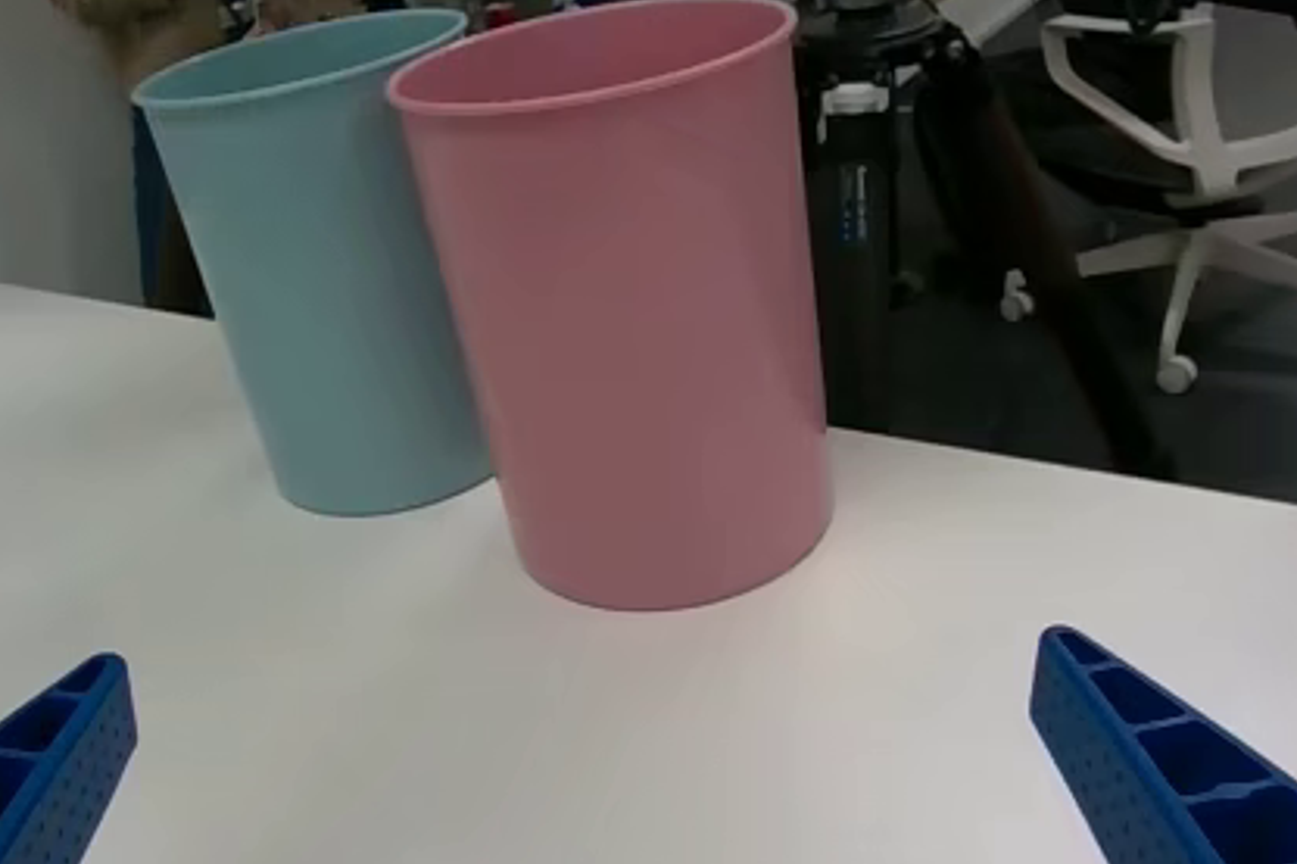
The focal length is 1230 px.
Q1. Would the pink bin at pixel (x=628, y=269) make it through a 8.2 centimetres-wide passage?
A1. no

Q2. How long is the pink bin at pixel (x=628, y=269) in actual size? (in cm)
A2. 26.1 centimetres

Q3. From this vantage point, how far off is the blue bin at pixel (x=300, y=207)? (in cm)
A3. 53.7 centimetres

